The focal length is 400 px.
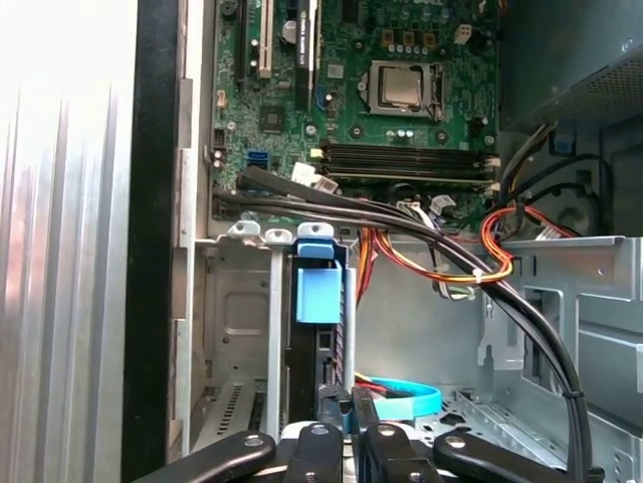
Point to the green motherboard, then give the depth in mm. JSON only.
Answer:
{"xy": [402, 60], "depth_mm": 339}

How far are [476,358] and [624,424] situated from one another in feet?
0.487

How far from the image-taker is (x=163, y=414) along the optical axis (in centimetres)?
16.7

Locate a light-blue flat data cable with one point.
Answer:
(402, 401)

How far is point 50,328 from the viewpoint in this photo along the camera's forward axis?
0.329 meters

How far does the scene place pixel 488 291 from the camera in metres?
0.266

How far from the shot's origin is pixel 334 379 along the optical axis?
199 millimetres

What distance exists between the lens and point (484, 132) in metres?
0.347

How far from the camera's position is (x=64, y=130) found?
0.335 m

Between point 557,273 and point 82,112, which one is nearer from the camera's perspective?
point 557,273

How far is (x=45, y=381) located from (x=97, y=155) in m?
0.195

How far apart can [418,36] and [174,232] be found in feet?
0.938

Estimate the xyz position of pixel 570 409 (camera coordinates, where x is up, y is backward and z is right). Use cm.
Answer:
(-9.2, -22.4, 14.1)

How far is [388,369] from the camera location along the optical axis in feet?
1.163

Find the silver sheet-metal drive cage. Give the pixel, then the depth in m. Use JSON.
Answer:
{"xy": [236, 313], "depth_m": 0.339}

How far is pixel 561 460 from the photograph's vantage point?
248 mm

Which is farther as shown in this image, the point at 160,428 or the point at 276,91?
the point at 276,91

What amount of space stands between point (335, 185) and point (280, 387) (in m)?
0.139

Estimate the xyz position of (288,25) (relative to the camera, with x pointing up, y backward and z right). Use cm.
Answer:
(18.3, -32.7, -2.8)
